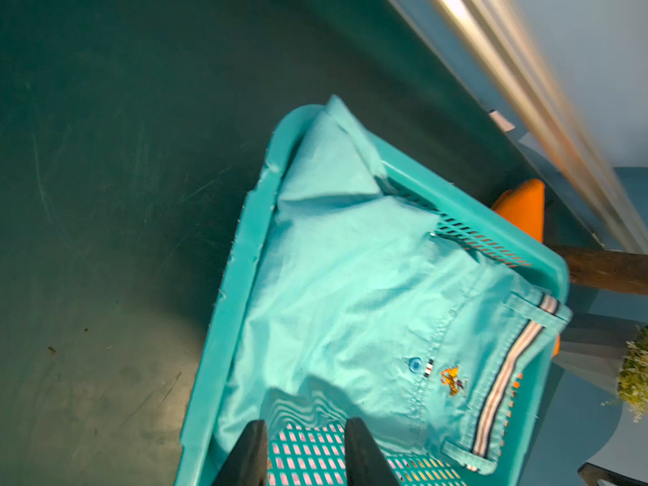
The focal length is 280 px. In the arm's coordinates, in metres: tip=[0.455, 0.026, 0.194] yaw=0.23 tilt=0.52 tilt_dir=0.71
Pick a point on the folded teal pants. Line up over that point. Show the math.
Folded teal pants: at (345, 298)
Spot straight below the gripper: (248, 308)
Offset right in the image: about 0.084 m
Offset up in the image: about -0.019 m (measured parallel to the ground, though from here the point appears above the landing spot)
Image right, in the arm's axes = (cos(yaw), sin(yaw)) = (cos(0.23), sin(0.23)) = (0.974, 0.228)
Image up, in the arm's axes = (-sin(yaw), cos(yaw)) = (-0.228, 0.974)
Move = offset right * image right + offset up * image up = 0.084 * (0.974, 0.228) + (-0.019) * (-0.228, 0.974) = (0.086, 0.001) m
New position = tip + move = (0.455, 0.026) + (0.086, 0.001) = (0.541, 0.027) m
Length of the move = sqrt(0.086^2 + 0.001^2) = 0.086 m
Lined up before moving (within 0.02 m)? 0.086 >= 0.02, so no
